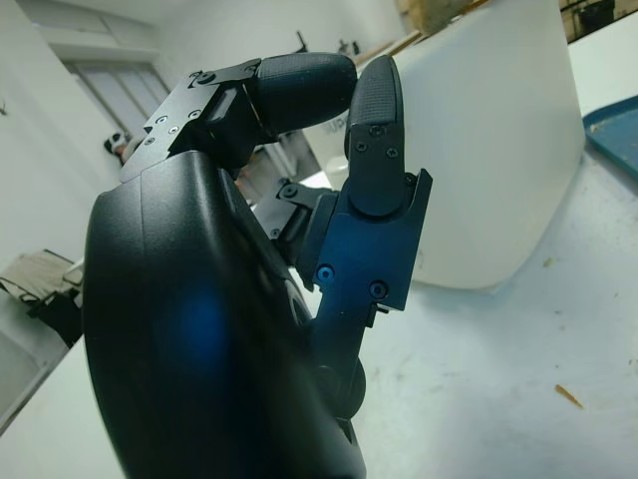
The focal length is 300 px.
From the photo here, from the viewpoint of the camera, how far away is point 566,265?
0.666 feet

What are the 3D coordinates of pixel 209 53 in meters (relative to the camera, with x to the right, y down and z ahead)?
(-1.144, -2.005, 3.323)

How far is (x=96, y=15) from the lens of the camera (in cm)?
267.2

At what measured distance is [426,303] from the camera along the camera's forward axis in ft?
0.779

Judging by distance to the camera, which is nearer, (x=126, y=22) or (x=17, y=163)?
(x=17, y=163)

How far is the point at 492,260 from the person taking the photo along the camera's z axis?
7.72 inches

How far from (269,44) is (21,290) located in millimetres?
3001

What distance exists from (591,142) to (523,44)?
0.506 feet

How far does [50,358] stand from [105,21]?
2.993 metres

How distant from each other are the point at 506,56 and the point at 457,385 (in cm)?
20.1

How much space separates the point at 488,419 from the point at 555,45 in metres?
0.269

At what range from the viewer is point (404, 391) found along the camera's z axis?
193 mm

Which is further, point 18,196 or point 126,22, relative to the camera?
point 126,22

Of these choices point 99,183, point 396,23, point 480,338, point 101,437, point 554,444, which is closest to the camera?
point 554,444

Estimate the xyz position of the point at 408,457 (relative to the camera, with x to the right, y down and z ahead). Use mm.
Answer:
(54, 125, 163)

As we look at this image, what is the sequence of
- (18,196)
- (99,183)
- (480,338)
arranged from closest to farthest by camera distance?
1. (480,338)
2. (18,196)
3. (99,183)

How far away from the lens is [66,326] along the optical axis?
5.228 ft

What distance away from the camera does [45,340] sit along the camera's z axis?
61.58 inches

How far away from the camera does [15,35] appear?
70.99 inches

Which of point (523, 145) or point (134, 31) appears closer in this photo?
point (523, 145)

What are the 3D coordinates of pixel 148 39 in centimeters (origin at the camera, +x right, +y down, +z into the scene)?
(-182.7, -214.7, 328.1)

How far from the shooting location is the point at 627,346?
149 millimetres

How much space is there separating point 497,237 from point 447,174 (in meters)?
0.060
